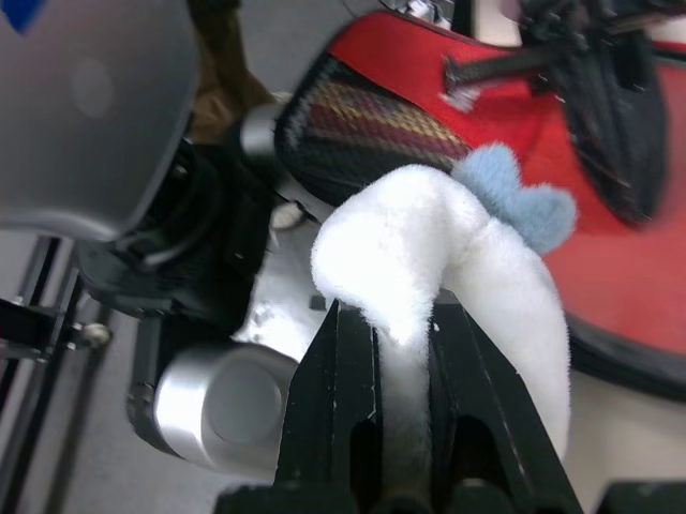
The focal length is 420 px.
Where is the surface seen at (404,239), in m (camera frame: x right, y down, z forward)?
(0.013, -0.003, 0.082)

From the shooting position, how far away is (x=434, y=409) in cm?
6.9

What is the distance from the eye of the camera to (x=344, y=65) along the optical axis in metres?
0.226

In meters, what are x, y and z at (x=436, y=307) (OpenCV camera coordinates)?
(0.019, 0.010, 0.080)

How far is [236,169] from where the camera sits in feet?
0.998

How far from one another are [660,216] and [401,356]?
15.7 cm

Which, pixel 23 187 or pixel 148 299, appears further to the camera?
pixel 148 299

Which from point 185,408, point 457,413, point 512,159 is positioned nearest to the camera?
point 457,413

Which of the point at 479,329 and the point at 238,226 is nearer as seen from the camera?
the point at 479,329

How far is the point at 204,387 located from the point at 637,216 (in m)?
0.249

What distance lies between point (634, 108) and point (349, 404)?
161mm

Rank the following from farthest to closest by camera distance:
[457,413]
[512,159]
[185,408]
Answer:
[185,408] → [512,159] → [457,413]

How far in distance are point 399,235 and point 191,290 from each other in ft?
0.705

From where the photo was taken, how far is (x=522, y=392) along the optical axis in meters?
0.064

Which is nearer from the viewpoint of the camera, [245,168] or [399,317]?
[399,317]

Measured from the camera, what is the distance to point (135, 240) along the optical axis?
9.72 inches

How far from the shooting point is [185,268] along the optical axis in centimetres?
26.8

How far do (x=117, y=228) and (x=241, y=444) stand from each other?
0.554ft

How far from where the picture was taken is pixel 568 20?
154 millimetres

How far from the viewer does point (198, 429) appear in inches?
10.30

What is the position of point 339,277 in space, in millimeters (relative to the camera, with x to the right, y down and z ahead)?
(0, 4, 81)

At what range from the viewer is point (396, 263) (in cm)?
7.8
